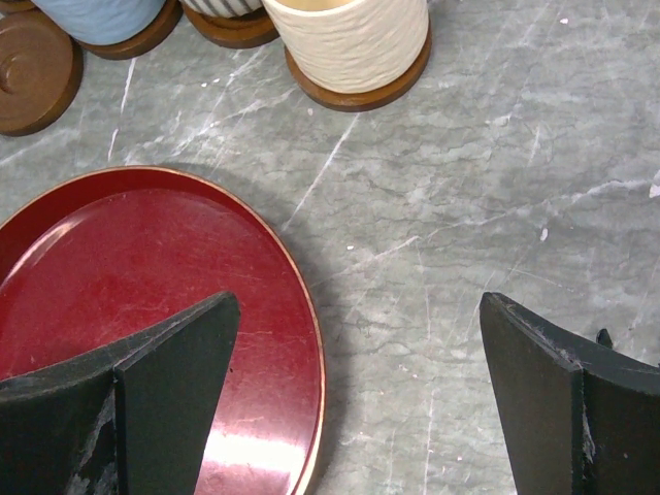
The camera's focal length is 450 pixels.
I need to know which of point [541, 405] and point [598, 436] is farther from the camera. Point [541, 405]
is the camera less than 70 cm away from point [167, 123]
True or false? True
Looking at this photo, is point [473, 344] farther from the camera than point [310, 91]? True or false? False
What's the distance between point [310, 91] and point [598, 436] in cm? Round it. 30 cm
